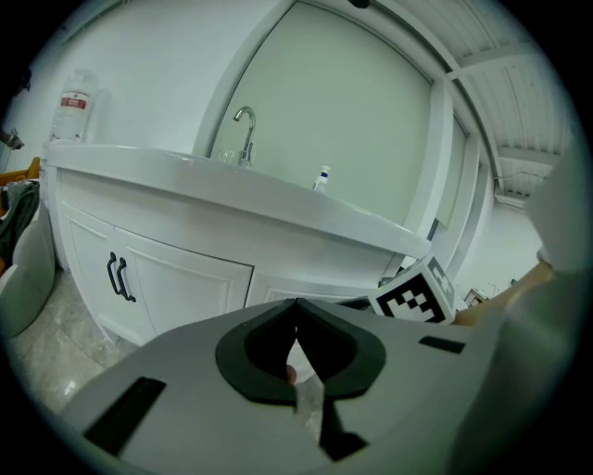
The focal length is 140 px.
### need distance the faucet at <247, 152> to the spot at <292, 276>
Roughly 0.480 m in a straight line.

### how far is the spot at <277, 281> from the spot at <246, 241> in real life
That's roughly 0.086 m.

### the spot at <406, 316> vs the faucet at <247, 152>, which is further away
The faucet at <247, 152> is the more distant one.

